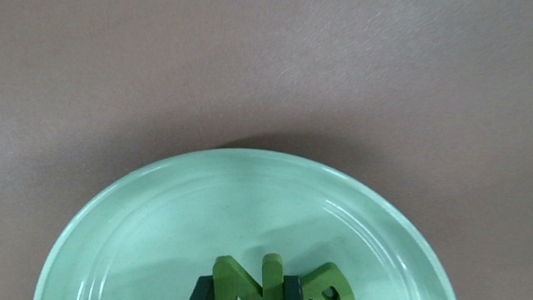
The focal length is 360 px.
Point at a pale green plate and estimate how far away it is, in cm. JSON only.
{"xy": [124, 266], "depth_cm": 18.1}
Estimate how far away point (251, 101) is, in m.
0.168
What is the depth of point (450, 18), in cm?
15.7
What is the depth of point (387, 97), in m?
0.164
